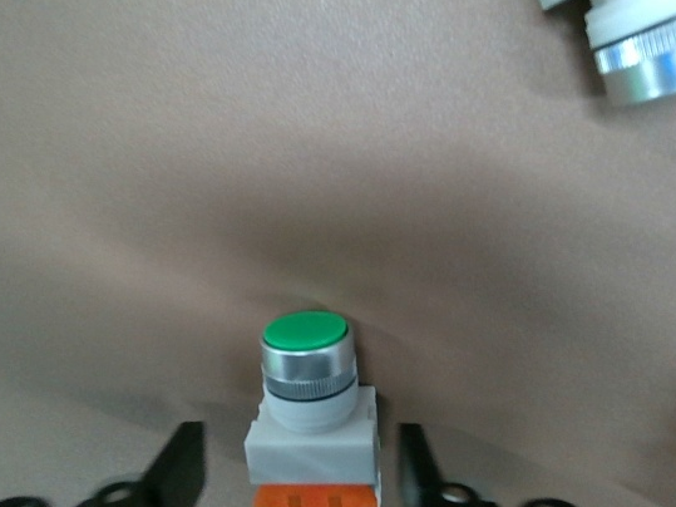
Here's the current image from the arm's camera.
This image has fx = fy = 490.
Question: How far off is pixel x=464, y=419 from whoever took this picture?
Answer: About 15.9 centimetres

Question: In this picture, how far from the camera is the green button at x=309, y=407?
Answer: About 13.6 centimetres

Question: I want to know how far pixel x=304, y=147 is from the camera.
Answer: About 13.9 centimetres

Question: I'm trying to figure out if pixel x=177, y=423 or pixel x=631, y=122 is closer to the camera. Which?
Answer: Pixel x=631, y=122

